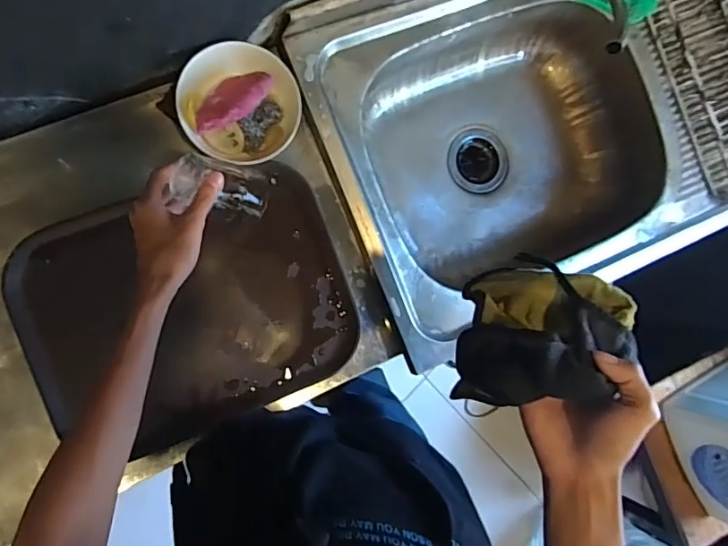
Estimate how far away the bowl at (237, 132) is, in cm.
63.4
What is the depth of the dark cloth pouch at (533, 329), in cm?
43.5
